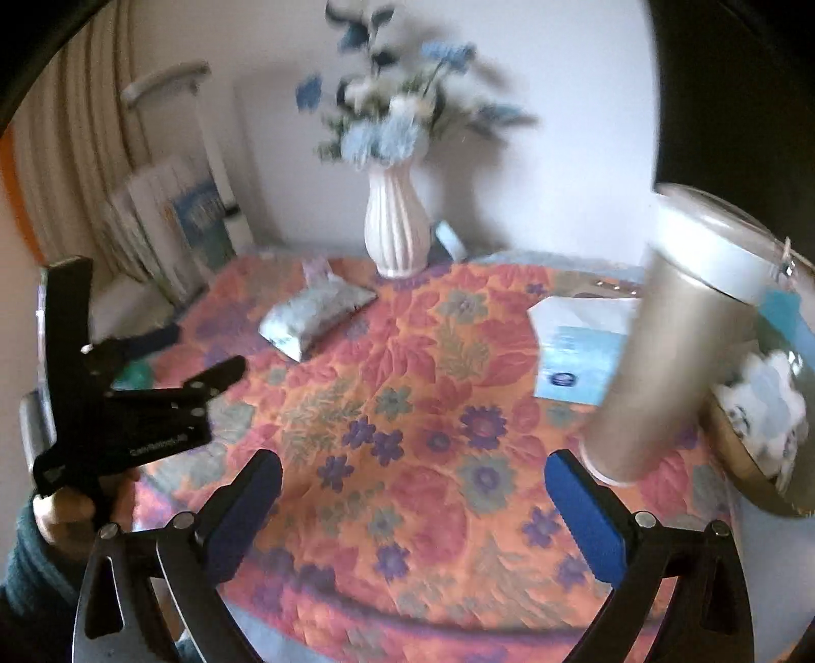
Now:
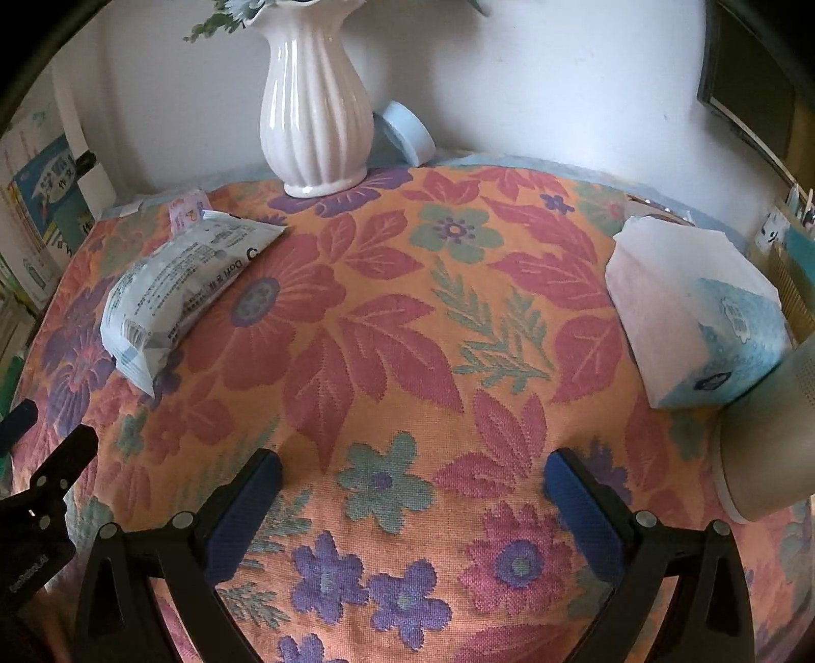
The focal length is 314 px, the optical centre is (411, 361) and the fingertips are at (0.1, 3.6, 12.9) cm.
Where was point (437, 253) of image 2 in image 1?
[448, 317]
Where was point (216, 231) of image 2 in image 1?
[337, 289]
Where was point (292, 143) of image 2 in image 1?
[382, 245]
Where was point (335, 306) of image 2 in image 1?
[393, 337]
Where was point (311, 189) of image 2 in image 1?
[392, 273]
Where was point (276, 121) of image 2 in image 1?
[374, 230]
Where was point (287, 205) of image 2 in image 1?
[378, 280]
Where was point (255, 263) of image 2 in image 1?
[359, 312]
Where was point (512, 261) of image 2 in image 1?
[487, 324]
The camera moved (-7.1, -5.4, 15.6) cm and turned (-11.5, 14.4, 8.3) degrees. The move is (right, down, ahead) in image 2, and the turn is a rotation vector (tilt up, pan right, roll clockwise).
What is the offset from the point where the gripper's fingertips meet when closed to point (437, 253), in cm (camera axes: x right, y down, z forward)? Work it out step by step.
Match in image 1: (448, 317)
Lens distortion: small
With the camera's turn undone = (448, 317) rotated by (11.5, -14.4, -8.3) degrees = (357, 250)
Shift in x = 357 - 437 = -80 px
Pixels from centre = 357 - 411 = -54 px
Depth = (focal length * move right - pixels from centre * move ahead) / shift = (314 * (-7.1) - (-54) * 15.6) / (-80) = (-2229.4 - (-842.4)) / (-80) = -1387 / (-80) = 17.3 cm
Right of the camera ≈ 1.5 cm
Down from the camera ≈ -6.3 cm
Offset = (right, down, depth) - fingertips = (1.5, -6.3, 17.3) - (0.1, 3.6, 12.9) = (1.4, -9.9, 4.4) cm
Would closing now pinch that exact spot? no
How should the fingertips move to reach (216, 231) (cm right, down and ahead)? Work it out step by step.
Match in image 1: (337, 289)
Lens distortion: too large to triangulate
Estimated depth ≈ 15.5 cm
Right of the camera ≈ -12.1 cm
Down from the camera ≈ -8.1 cm
Offset = (right, down, depth) - fingertips = (-12.1, -8.1, 15.5) - (0.1, 3.6, 12.9) = (-12.2, -11.7, 2.6) cm
Would closing now pinch that exact spot? no
